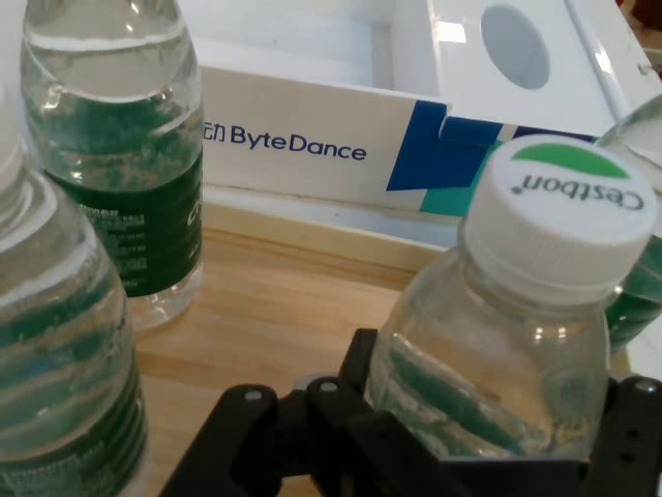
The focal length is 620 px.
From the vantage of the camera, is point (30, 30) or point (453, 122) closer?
point (30, 30)

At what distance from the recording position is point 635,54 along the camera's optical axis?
1.781ft

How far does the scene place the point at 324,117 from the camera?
32.6 cm

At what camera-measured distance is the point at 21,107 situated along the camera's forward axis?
38.0 cm

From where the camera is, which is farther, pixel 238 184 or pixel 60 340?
pixel 238 184

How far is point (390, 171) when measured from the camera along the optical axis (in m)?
0.35

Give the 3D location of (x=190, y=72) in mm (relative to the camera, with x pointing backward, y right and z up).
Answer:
(-212, -47, 59)

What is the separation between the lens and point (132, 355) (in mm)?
188

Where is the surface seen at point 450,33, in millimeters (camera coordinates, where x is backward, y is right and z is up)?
(-366, 69, 124)

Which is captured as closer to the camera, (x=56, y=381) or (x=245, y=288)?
(x=56, y=381)

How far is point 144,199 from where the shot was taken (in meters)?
0.23

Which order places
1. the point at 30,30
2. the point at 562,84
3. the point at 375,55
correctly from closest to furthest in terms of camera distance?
the point at 30,30 < the point at 562,84 < the point at 375,55

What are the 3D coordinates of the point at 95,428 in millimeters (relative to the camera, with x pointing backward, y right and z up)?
(-180, -67, -51)

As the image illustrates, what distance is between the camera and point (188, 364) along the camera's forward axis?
0.957 ft

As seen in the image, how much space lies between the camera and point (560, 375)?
0.463 ft

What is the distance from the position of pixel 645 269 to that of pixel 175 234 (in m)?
0.18

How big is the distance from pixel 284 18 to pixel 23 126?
21.2 cm

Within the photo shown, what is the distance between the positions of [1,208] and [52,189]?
0.79 inches

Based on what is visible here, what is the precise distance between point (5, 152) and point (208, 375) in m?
0.19

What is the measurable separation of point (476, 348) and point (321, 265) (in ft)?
0.66

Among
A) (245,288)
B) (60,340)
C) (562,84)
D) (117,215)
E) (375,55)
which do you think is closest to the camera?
(60,340)

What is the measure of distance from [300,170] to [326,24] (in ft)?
0.60

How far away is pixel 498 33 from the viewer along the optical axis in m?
0.40
